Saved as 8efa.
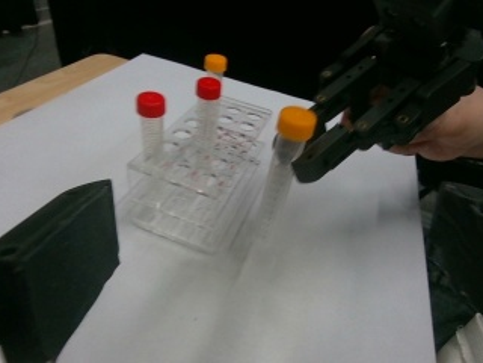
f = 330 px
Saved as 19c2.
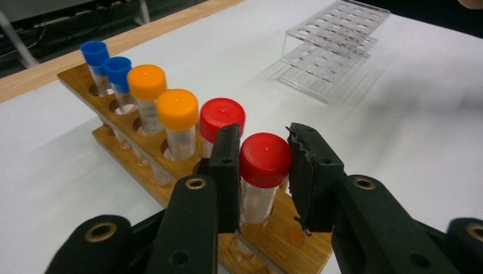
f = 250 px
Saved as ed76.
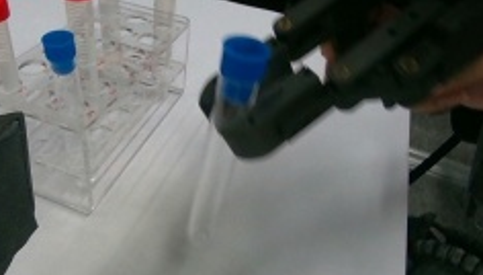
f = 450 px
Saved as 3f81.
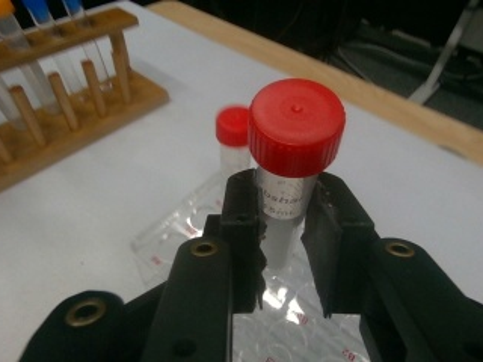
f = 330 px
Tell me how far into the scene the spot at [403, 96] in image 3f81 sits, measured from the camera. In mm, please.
1554 mm or so.
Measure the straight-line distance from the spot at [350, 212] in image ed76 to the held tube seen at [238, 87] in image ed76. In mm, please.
Estimated: 191 mm.
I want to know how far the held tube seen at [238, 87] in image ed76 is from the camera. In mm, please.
Estimated at 155 mm.
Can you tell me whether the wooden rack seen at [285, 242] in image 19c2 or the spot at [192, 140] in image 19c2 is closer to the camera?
the wooden rack seen at [285, 242] in image 19c2
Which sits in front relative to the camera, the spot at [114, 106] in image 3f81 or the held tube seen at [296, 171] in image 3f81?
Looks like the held tube seen at [296, 171] in image 3f81.
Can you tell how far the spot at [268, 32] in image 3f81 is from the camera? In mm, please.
I'd say 1459 mm.
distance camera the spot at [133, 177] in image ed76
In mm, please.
I'd say 312 mm.
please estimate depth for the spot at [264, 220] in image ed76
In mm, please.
The spot at [264, 220] in image ed76 sits about 300 mm away.
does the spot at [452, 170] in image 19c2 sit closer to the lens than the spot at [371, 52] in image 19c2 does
Yes.
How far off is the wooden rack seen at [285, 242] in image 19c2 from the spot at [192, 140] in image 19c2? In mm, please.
About 73 mm, straight-line.
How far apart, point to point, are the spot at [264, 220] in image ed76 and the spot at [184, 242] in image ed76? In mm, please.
It comes to 56 mm.
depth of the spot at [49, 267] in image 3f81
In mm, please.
The camera is 236 mm from the spot at [49, 267] in image 3f81.
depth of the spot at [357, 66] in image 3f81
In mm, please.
Maybe 1715 mm.
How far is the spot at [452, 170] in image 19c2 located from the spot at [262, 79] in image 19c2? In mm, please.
About 245 mm.
